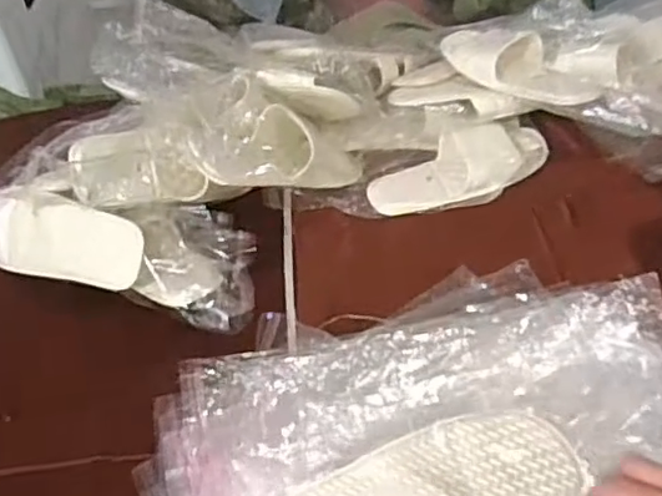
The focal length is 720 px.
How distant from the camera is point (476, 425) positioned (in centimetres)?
56.1

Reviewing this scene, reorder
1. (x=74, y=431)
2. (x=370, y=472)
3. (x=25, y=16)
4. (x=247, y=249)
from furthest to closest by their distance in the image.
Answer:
(x=25, y=16) → (x=247, y=249) → (x=74, y=431) → (x=370, y=472)

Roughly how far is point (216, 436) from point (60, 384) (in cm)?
22.9

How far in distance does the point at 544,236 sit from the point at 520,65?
24.3 cm

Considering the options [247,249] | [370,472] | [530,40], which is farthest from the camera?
[530,40]

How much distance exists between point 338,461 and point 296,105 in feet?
1.667

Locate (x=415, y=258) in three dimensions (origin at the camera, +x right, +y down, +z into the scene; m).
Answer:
(0.100, 0.012, 0.845)

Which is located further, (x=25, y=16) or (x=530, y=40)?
(x=25, y=16)

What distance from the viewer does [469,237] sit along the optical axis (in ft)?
2.803

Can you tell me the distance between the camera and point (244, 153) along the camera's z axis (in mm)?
799

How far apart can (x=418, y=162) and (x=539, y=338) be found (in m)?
0.373

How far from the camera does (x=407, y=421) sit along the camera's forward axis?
2.030 ft

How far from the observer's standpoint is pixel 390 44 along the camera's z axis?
181.3 cm

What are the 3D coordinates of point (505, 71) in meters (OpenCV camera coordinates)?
(0.224, -0.226, 0.921)

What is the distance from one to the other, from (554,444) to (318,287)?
14.04 inches

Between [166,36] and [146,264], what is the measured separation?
27.0 cm

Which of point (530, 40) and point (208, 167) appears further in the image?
point (530, 40)

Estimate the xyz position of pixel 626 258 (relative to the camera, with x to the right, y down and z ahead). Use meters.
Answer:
(0.328, 0.012, 0.801)

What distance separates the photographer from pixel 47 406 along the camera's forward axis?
74.0 cm

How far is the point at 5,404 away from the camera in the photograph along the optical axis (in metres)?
0.729

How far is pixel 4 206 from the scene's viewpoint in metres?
0.856

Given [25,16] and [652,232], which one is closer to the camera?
[652,232]

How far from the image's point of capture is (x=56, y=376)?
29.91 inches
